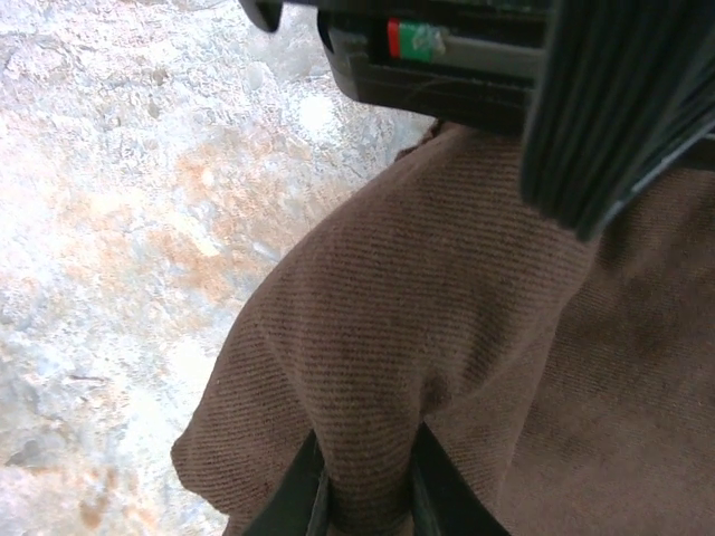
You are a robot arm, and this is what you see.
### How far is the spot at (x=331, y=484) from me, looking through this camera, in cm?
6.6 centimetres

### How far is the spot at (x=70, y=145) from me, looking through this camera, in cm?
17.7 centimetres

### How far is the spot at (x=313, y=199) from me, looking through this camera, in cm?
16.8 centimetres

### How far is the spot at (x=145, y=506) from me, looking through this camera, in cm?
18.8 centimetres

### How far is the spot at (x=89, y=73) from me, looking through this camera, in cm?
17.3 centimetres

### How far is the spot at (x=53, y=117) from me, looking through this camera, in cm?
17.7 centimetres

